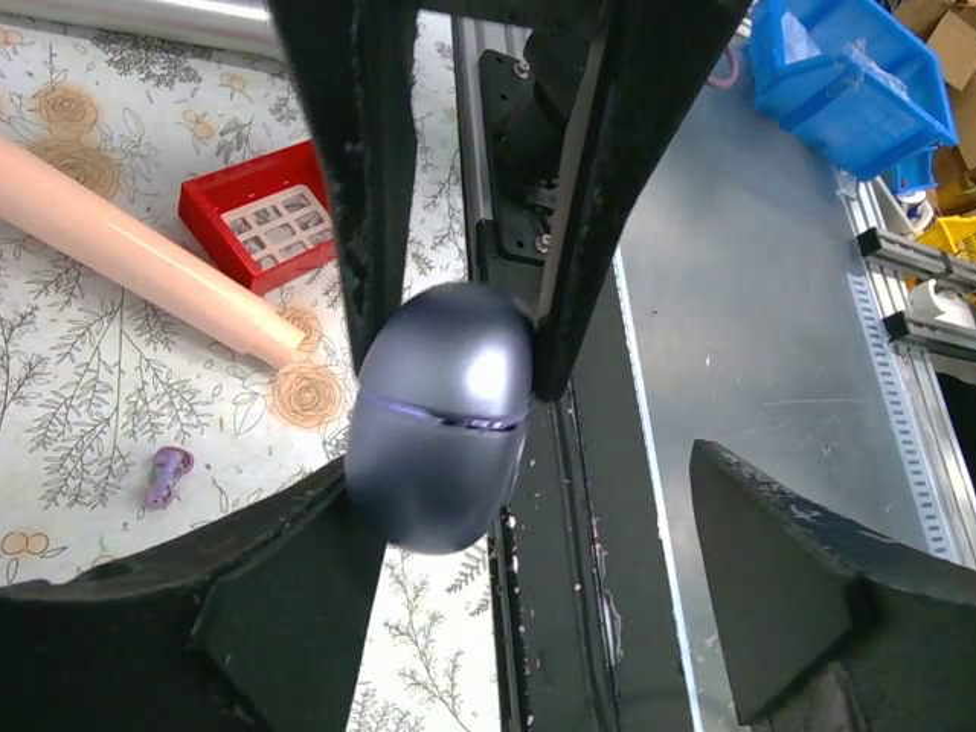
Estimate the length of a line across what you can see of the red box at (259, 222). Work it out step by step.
Real size ≈ 7.3 cm
Edges: (240, 164), (280, 284)
Size in the image = √((280 − 240)² + (284 − 164)²) = 126 px
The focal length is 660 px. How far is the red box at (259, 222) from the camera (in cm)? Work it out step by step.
Depth = focal length × real size ÷ size in the image = 660 × 7.3 ÷ 126 = 38.2 cm
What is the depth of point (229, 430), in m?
0.349
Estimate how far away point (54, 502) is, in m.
0.298
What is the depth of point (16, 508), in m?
0.290
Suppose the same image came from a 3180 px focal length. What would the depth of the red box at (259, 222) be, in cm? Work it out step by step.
Depth = focal length × real size ÷ size in the image = 3180 × 7.3 ÷ 126 = 184.2 cm
